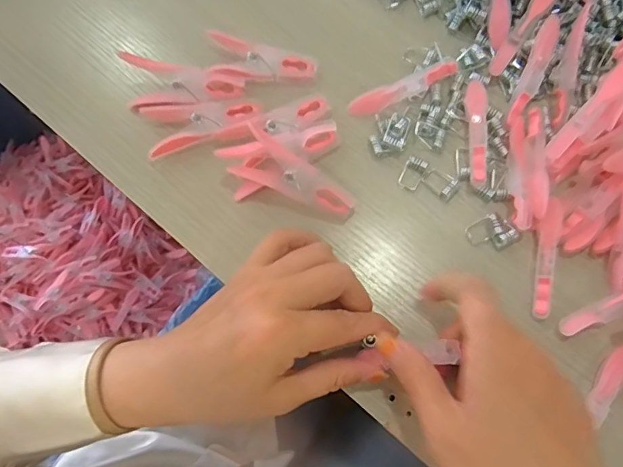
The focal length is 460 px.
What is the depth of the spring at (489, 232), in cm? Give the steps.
Edges: (471, 244), (510, 222)
Real size ≈ 2.9 cm
Apparent size = √((510 − 471)² + (244 − 222)²) = 45 px
Depth = focal length × real size ÷ apparent size = 460 × 2.9 ÷ 45 = 29.6 cm
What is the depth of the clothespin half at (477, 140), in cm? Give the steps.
Edges: (476, 79), (475, 187)
Real size ≈ 7.2 cm
Apparent size = √((476 − 475)² + (187 − 79)²) = 108 px
Depth = focal length × real size ÷ apparent size = 460 × 7.2 ÷ 108 = 30.7 cm
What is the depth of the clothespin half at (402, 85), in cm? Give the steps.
Edges: (348, 112), (457, 64)
Real size ≈ 8.2 cm
Apparent size = √((457 − 348)² + (112 − 64)²) = 119 px
Depth = focal length × real size ÷ apparent size = 460 × 8.2 ÷ 119 = 31.7 cm
